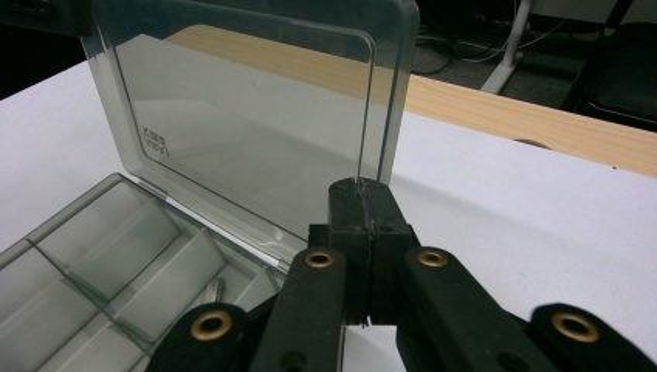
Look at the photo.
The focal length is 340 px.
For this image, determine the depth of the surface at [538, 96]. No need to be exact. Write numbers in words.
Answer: one hundred thirty-four centimetres
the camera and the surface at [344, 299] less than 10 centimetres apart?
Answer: yes
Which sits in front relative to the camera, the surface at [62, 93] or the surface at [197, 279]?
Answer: the surface at [197, 279]
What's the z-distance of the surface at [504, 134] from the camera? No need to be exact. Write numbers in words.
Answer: thirty-two centimetres
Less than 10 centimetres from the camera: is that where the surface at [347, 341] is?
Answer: no
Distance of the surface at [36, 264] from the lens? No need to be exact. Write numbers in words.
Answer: twenty-two centimetres
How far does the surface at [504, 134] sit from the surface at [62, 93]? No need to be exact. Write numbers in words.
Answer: fifty centimetres
